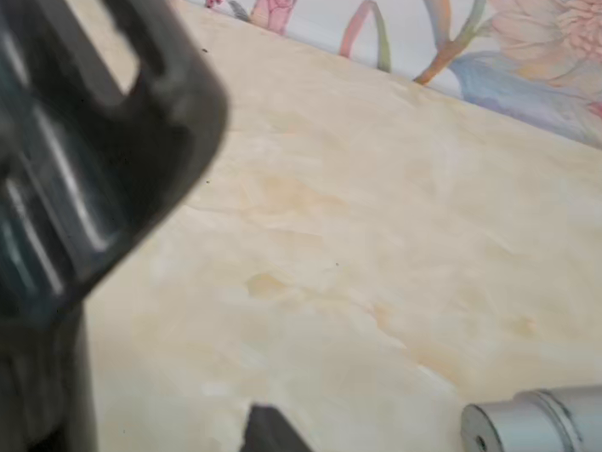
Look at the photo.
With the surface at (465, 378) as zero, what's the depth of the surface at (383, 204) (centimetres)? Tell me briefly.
With the surface at (465, 378) set to zero depth, the surface at (383, 204) sits at 8.2 cm.
